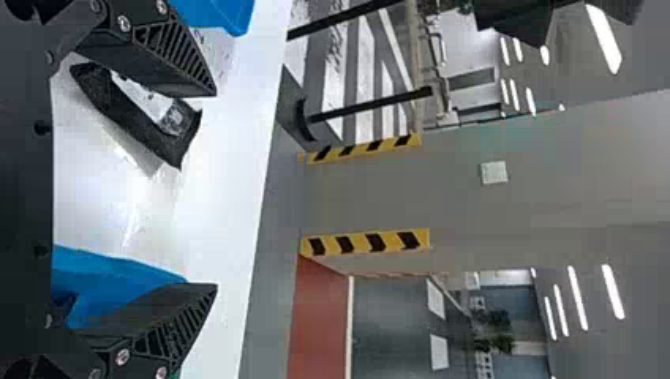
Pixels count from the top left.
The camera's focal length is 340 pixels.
Q: depth of the surface at 253,108
Answer in centimetres. Format: JSON
A: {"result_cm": 57}
Q: What depth would a depth sensor at the camera report for the surface at 206,330 (centimetres)? Format: JSON
A: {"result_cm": 42}
Q: The surface at 530,128 further away than the surface at 593,363? Format: JSON
A: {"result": false}
Q: Is the surface at 198,267 farther from the camera than the surface at 340,183, or is it the other way around? Format: JSON
A: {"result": "surface at 340,183"}
Q: how far is the surface at 593,363 from the surface at 340,183 in real life
Answer in centimetres. Format: JSON
A: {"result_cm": 631}
Q: Based on this photo, what's the distance between the surface at 617,209 and the surface at 206,330 (centimetres)? Format: JSON
A: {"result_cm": 180}
